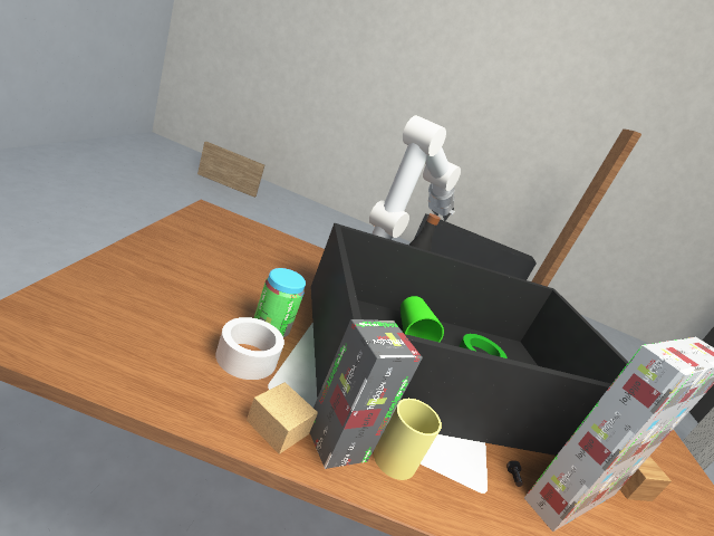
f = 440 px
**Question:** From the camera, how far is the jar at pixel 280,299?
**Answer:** 78.2 cm

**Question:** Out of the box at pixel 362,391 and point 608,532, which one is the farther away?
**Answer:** Point 608,532

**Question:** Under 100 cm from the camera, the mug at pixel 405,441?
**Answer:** Yes

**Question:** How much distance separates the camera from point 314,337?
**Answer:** 87.2 cm

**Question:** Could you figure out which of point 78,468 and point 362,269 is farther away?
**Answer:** Point 78,468

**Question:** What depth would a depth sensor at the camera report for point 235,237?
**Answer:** 113.9 cm

